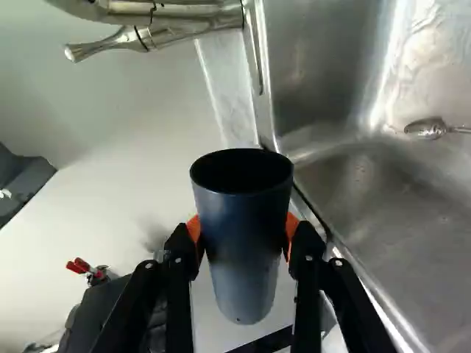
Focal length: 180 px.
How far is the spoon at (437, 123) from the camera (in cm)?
27.0
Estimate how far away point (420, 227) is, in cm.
22.4
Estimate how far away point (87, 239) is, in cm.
59.8
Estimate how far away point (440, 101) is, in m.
0.244
